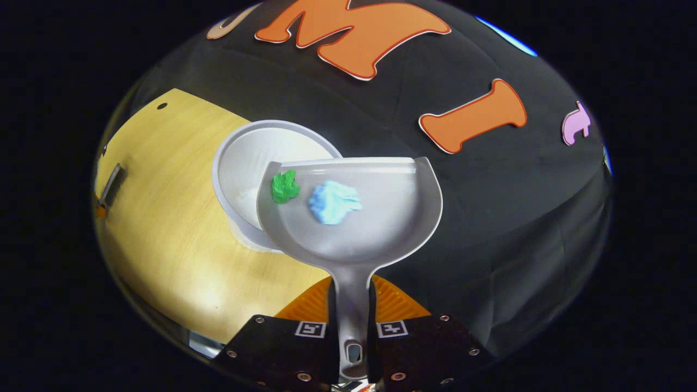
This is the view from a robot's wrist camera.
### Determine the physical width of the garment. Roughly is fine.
no garment in this image

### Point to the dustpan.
<381, 222>

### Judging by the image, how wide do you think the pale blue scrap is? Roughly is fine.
2 inches

